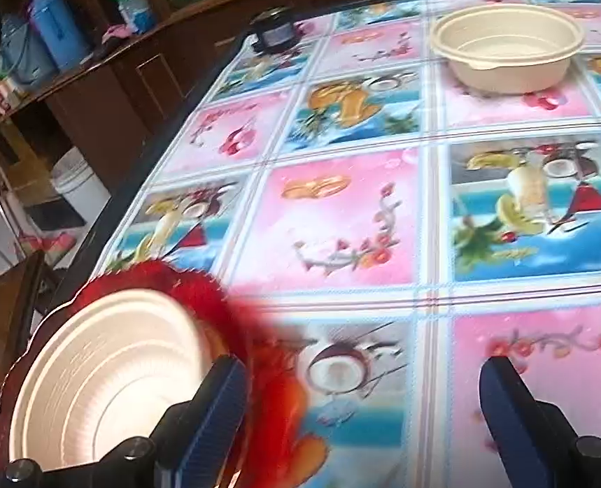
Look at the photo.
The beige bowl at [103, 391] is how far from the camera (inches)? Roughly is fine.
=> 10in
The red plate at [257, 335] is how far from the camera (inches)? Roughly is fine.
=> 10in
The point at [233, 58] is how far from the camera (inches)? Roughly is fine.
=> 24in
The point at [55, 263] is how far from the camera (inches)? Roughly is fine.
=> 75in
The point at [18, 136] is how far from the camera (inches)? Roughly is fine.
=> 67in
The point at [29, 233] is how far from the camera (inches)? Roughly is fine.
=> 83in
